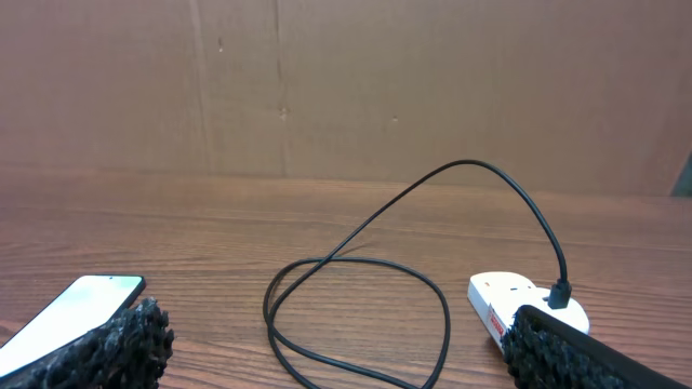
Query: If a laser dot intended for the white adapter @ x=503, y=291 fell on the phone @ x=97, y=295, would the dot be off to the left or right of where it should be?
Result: left
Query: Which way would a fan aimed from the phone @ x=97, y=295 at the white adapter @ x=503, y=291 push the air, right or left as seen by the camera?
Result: right
